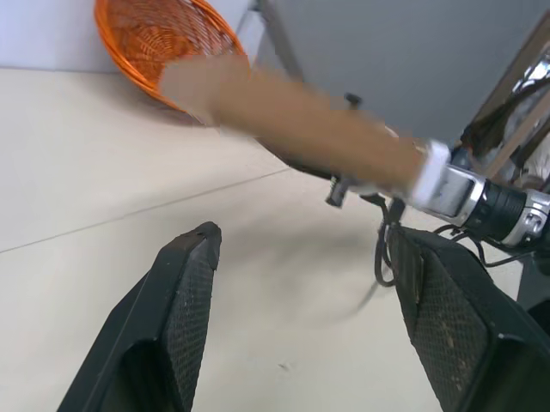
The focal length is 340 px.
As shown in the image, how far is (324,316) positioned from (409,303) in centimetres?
25.5

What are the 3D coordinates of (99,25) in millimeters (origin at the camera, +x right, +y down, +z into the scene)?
(-248, -261, 473)

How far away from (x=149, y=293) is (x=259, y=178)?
435mm

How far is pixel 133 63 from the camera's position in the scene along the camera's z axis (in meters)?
0.54

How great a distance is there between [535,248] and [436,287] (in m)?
0.33

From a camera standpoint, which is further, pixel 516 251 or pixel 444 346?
pixel 516 251

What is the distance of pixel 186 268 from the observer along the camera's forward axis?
0.07m

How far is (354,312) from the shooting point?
345 millimetres

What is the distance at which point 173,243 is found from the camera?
0.08 meters

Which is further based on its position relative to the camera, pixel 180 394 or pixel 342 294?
pixel 342 294

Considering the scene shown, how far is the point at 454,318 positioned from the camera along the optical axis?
6.7 cm

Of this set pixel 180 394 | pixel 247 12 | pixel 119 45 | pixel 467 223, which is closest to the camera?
pixel 180 394

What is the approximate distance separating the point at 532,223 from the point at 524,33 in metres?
0.86

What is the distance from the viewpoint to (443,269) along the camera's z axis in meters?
0.07

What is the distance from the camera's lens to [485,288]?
0.07 m

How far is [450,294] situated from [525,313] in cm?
1.2

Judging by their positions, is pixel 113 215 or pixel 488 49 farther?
pixel 488 49

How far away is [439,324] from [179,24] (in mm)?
675

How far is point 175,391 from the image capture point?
0.07 meters

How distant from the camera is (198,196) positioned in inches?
16.39

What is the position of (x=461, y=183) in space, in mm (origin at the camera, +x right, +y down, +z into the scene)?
(165, -23, 298)

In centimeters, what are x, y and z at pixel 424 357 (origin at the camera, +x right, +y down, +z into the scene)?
(3.6, 3.6, 8.0)

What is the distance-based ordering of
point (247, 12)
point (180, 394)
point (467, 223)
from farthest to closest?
point (247, 12)
point (467, 223)
point (180, 394)
